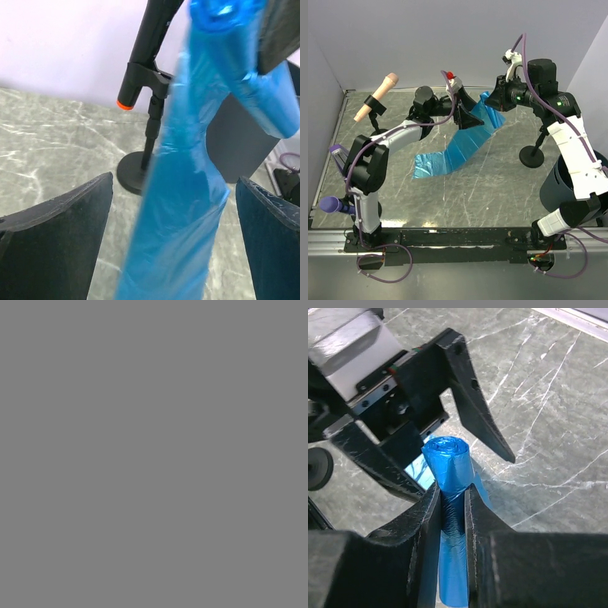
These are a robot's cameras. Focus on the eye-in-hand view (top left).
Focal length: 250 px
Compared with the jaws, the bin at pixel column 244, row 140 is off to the right.
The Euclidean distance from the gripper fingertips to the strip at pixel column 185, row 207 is 4.2 cm.
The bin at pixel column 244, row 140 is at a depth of 46.0 cm.
